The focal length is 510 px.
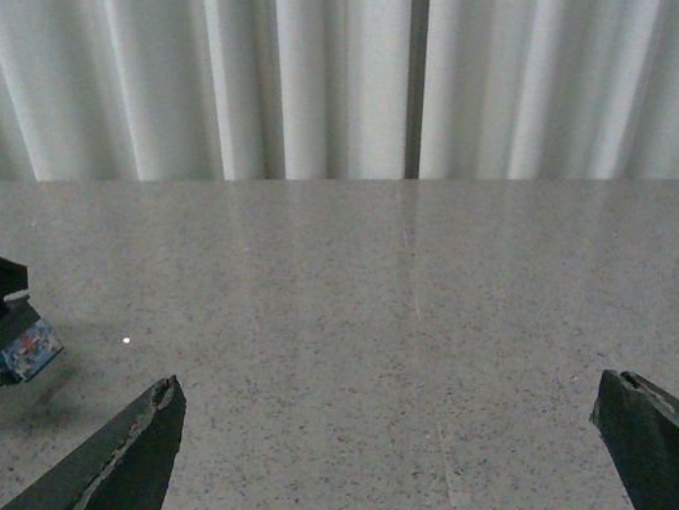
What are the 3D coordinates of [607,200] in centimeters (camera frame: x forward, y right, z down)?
(61.3, 31.9, -6.5)

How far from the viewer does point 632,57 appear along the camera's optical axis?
62.7 centimetres

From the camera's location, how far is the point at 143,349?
36.5cm

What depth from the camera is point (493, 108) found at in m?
0.672

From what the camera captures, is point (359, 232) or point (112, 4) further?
point (112, 4)

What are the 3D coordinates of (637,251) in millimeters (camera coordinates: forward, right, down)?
(498, 289, -3)

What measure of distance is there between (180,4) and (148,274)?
37.0 cm

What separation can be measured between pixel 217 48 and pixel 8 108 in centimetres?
31.1

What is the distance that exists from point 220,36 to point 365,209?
0.268 metres

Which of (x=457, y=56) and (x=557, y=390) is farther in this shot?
(x=457, y=56)

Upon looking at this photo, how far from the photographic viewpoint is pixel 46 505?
0.064 meters

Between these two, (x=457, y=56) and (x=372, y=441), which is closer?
(x=372, y=441)

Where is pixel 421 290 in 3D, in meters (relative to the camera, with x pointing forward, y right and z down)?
(0.436, 0.069, 0.030)

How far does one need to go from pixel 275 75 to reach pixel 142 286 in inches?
13.44

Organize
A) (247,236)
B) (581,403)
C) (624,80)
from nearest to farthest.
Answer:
1. (581,403)
2. (247,236)
3. (624,80)

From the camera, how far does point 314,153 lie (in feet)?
2.243

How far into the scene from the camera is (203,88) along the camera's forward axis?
682 millimetres

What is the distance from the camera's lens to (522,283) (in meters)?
0.447

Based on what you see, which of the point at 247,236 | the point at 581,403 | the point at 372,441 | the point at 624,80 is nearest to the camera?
the point at 372,441

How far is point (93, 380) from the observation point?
335 mm

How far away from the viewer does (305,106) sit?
65.2 centimetres

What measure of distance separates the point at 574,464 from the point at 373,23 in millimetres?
522

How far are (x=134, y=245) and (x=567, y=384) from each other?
41.2 centimetres
